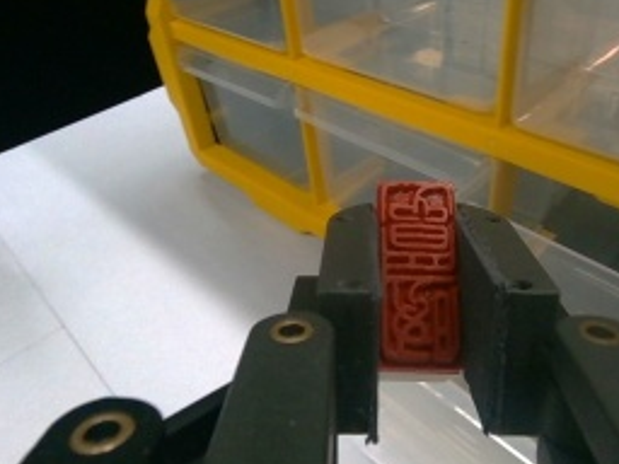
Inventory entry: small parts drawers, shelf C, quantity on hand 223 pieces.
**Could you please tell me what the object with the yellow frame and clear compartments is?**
It looks like a storage organizer with clear plastic drawers.

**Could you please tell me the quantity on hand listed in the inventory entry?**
223 pieces.

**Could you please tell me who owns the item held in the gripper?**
Sorry, the photo can't tell me that.

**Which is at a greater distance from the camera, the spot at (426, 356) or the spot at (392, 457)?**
the spot at (392, 457)

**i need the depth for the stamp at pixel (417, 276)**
9.4 cm

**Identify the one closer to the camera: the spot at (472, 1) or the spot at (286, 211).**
the spot at (472, 1)

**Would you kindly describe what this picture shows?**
A dark gripper holds a reddish block with carved, character-like markings above a white surface, near a yellow-framed unit with clear drawers.

